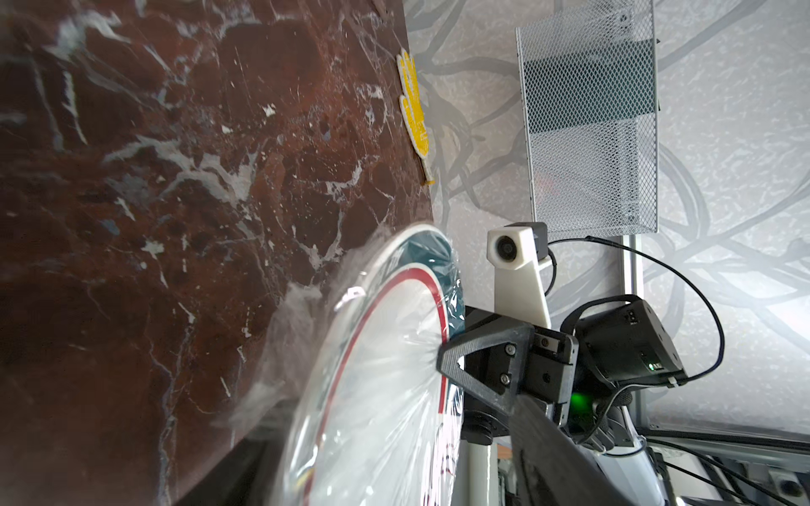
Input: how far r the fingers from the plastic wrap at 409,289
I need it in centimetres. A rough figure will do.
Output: 5 cm
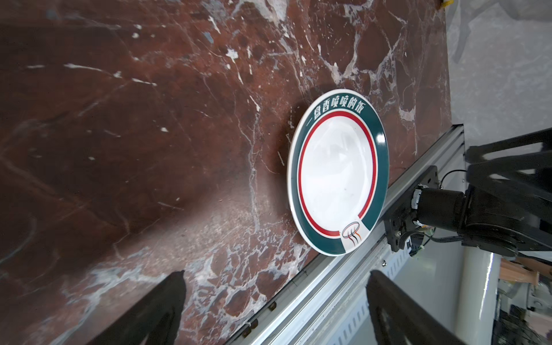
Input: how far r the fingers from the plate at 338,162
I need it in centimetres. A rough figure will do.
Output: 18 cm
